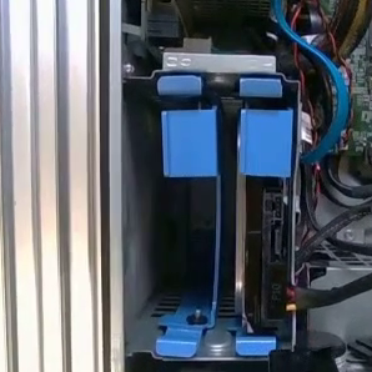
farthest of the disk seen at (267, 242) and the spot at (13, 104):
the spot at (13, 104)
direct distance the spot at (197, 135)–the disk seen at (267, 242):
5 centimeters
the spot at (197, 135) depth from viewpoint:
20 centimeters
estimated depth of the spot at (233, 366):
19 centimeters
